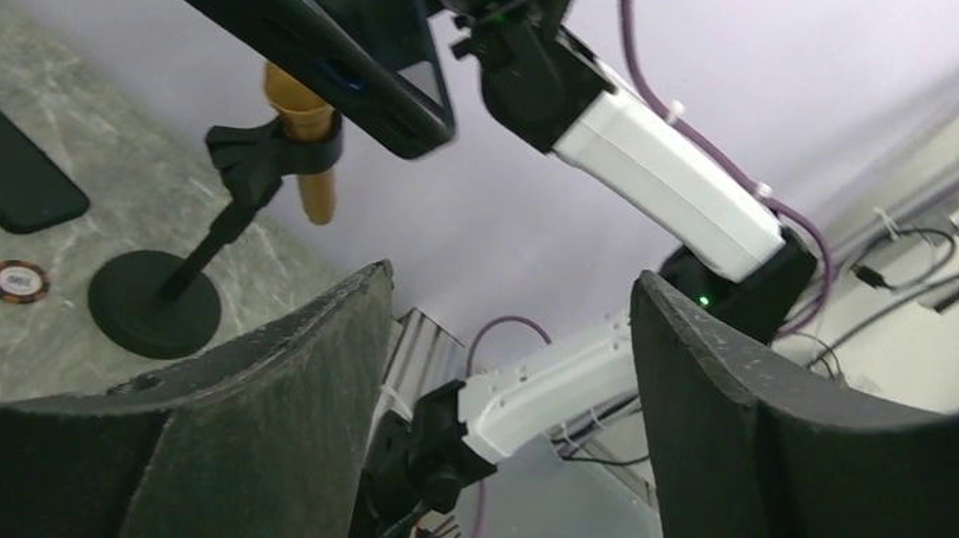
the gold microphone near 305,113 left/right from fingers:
Left: 152 millimeters.
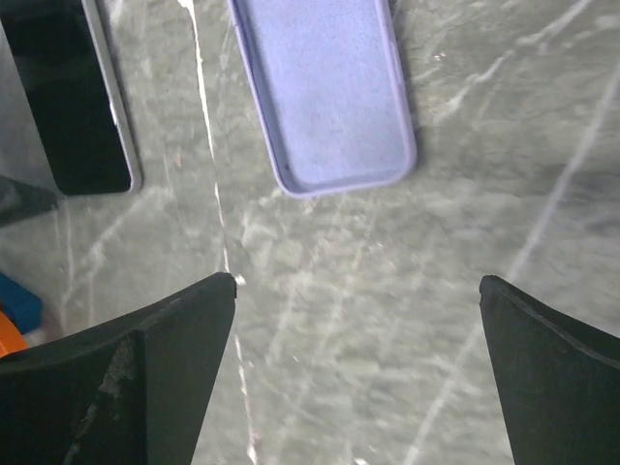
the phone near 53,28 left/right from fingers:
Left: 184 millimeters.
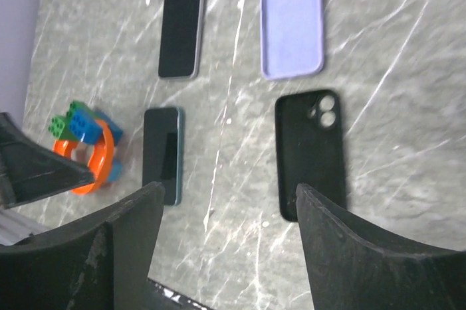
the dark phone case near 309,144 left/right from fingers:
Right: 88 millimeters.
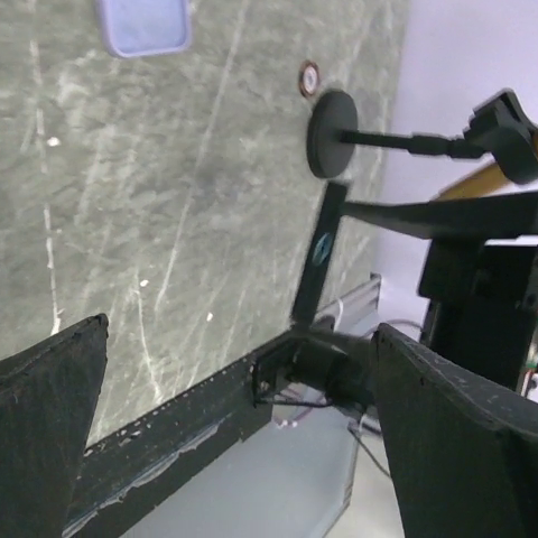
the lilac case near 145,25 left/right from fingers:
Left: 79 millimeters.
